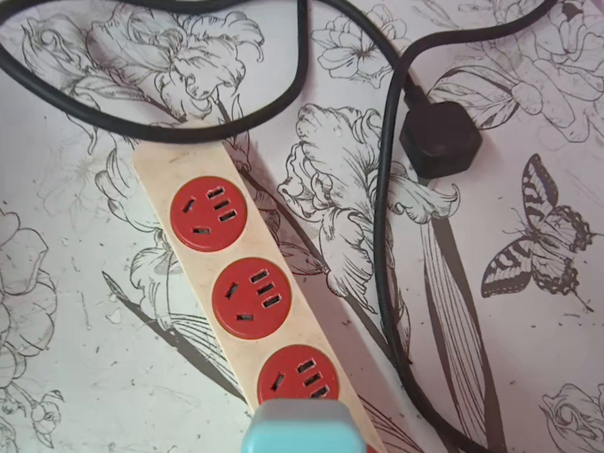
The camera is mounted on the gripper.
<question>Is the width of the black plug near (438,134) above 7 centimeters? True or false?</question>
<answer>false</answer>
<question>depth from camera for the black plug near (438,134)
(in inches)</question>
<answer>approximately 8.4 inches</answer>
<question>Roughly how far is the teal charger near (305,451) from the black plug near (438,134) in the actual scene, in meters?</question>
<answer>approximately 0.184 meters</answer>
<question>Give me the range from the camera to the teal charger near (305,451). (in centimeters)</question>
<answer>approximately 8.1 centimeters</answer>
